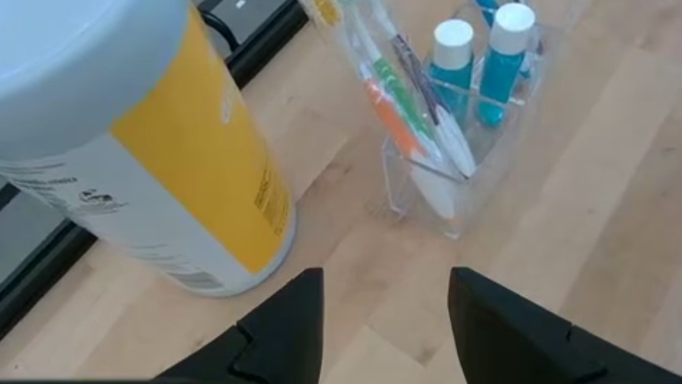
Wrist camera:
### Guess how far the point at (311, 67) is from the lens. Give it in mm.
400

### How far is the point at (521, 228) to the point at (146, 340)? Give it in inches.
10

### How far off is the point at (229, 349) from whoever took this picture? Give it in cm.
7

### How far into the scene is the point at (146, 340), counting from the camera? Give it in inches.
12

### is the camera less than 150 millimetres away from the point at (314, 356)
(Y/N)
Y

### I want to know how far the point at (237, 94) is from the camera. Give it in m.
0.23

